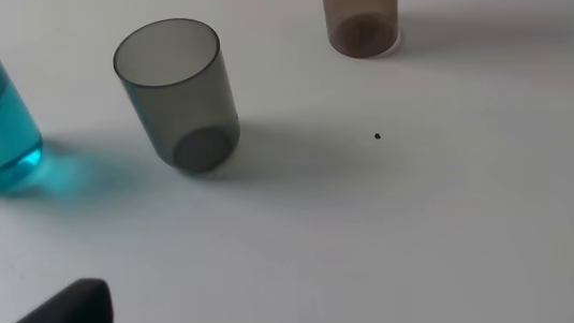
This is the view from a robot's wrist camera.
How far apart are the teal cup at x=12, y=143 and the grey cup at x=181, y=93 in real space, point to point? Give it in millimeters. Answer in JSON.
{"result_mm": 124}

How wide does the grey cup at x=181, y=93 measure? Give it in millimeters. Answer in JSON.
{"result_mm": 57}

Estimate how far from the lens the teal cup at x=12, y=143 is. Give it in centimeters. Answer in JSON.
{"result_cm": 40.9}

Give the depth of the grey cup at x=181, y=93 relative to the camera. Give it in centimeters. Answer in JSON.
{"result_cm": 36.8}

